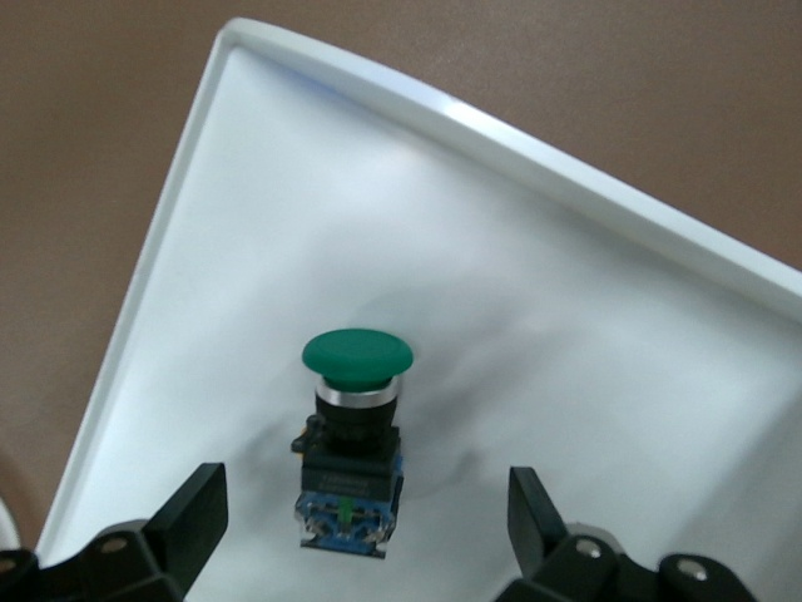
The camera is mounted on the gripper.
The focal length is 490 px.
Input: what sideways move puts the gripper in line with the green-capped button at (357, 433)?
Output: left 0.5 cm
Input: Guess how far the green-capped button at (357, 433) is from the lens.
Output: 16.8 cm
